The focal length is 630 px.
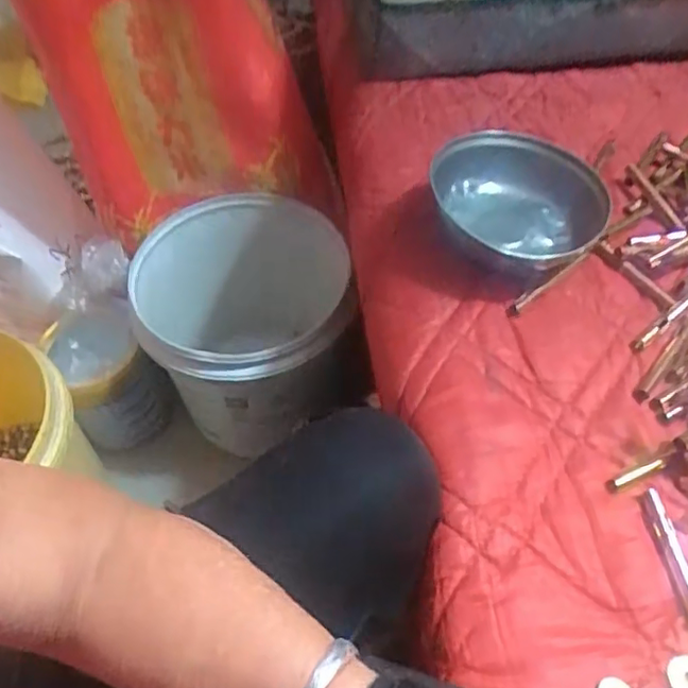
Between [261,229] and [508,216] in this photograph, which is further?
[261,229]

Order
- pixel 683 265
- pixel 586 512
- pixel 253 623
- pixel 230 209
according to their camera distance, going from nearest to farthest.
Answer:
pixel 253 623 → pixel 586 512 → pixel 683 265 → pixel 230 209

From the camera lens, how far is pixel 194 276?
100.1cm

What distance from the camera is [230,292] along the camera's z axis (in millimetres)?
1029

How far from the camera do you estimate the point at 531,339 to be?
0.452 meters

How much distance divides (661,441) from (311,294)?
66.0 cm

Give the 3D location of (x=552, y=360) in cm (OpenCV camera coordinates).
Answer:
(14.6, 1.2, 44.2)

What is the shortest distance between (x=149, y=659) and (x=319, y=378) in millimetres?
449

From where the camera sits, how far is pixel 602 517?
384 millimetres

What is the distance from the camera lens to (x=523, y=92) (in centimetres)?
63.6

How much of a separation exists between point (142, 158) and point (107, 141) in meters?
0.071

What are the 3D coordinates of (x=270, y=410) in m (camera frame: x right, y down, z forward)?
(-0.092, 0.083, 0.784)

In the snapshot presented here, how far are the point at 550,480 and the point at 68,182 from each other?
3.089 feet

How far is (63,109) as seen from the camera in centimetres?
95.6

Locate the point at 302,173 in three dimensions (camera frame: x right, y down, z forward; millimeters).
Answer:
(-62, -250, 926)

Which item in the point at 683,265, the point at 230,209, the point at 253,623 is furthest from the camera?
the point at 230,209

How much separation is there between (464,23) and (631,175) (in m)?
0.201

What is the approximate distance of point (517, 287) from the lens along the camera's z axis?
467 mm

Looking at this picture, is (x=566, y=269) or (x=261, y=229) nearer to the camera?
(x=566, y=269)

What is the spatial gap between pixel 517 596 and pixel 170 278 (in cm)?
79.5

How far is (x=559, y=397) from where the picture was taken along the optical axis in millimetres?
432

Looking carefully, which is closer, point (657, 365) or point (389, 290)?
point (657, 365)

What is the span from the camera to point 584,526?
381 millimetres
